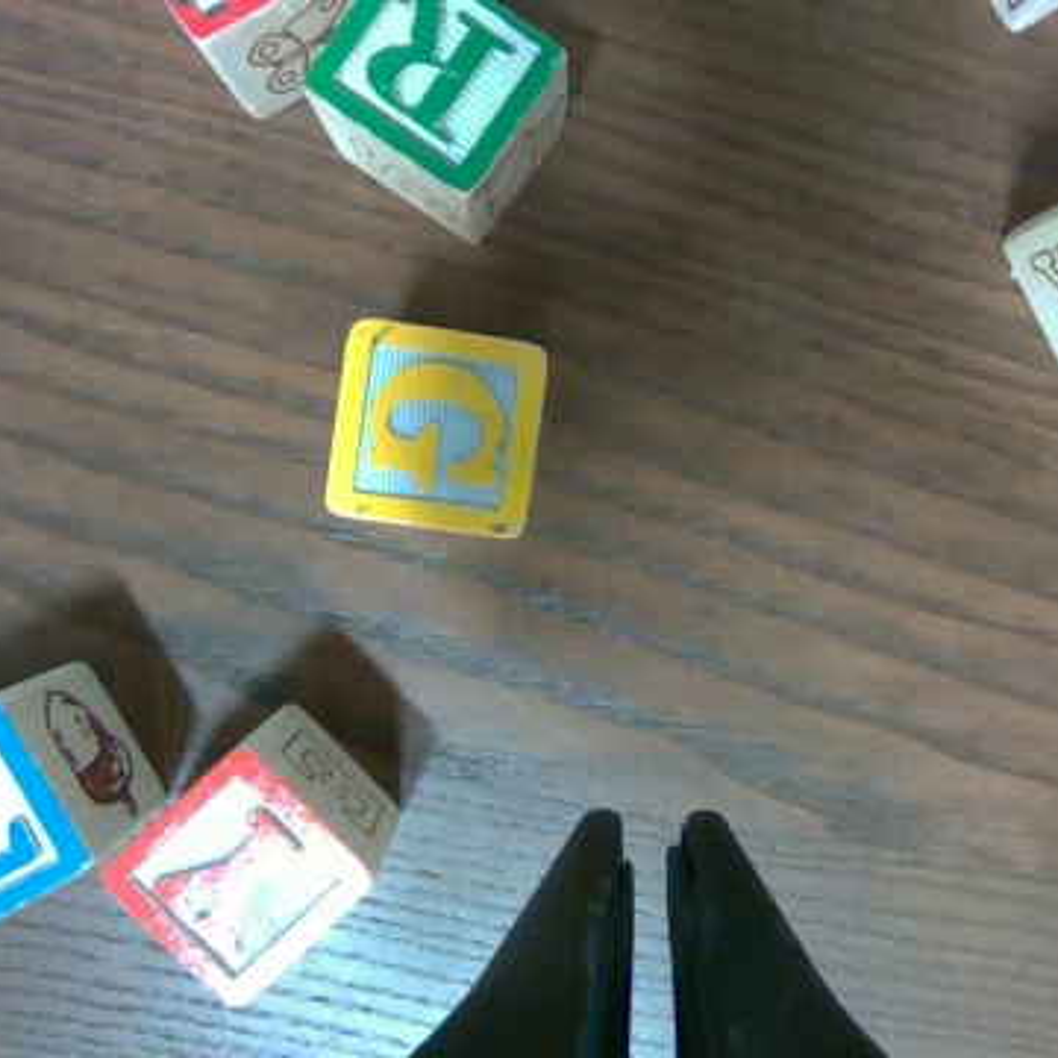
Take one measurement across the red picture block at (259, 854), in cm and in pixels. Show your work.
True size ≈ 3.0 cm
Opposite edges: (193, 785), (329, 928)
Apparent size = √((329 − 193)² + (928 − 785)²) = 197 px
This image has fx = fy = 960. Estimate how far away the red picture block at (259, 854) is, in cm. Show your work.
Distance = focal length × true size / apparent size = 960 × 3.0 / 197 = 14.6 cm
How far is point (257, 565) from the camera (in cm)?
17.1
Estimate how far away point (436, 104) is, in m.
0.143
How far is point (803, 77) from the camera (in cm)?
17.9
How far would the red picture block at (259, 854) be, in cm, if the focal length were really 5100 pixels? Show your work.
Distance = focal length × true size / apparent size = 5100 × 3.0 / 197 = 77.7 cm
